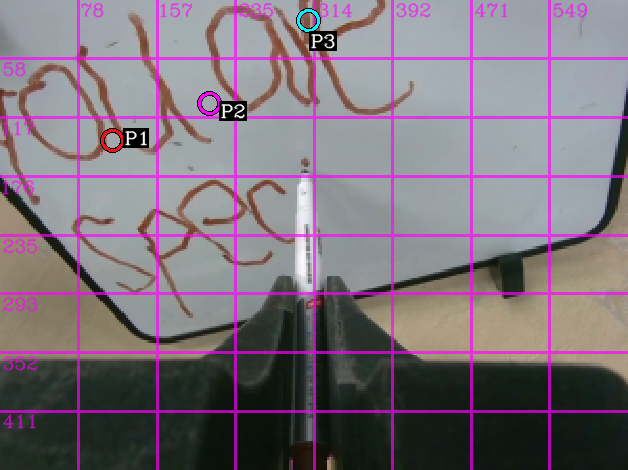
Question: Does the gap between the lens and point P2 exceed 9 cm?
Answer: yes

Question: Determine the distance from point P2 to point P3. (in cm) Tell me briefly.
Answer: Just about 5.4 cm.

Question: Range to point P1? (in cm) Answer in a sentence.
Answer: It's about 19.4 cm away.

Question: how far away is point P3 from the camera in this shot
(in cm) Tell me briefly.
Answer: Looks like 16.5 cm.

